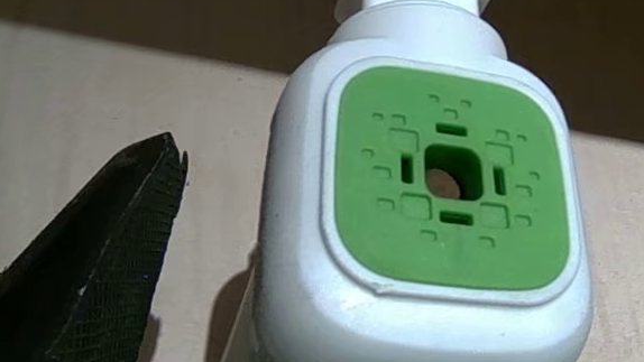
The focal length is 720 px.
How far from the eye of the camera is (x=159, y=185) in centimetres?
11.2

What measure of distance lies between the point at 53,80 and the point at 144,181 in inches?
5.97

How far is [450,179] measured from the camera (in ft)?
0.373

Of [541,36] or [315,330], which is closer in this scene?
[315,330]

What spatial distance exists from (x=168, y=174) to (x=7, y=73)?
15.1 cm

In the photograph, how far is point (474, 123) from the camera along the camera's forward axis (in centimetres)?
11.2

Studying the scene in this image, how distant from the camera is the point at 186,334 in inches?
8.15

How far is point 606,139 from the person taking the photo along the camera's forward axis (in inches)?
10.49

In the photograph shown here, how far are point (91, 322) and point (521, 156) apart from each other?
66 millimetres

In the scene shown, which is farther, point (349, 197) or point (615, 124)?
point (615, 124)

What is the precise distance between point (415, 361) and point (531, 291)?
0.064ft

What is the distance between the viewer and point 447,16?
12.6cm

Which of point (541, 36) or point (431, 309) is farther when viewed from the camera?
point (541, 36)

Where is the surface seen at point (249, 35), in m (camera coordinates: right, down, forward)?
(-0.025, -0.052, 0.265)

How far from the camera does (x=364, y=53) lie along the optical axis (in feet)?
0.386

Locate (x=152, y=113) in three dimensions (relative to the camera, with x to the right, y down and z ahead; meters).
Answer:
(-0.054, -0.022, 0.241)

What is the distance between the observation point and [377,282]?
0.320 ft

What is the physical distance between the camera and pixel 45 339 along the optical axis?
81 millimetres

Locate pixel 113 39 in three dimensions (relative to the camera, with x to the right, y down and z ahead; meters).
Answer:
(-0.070, -0.048, 0.254)

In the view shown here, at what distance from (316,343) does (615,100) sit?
0.730 ft

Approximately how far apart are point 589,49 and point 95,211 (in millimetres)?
244
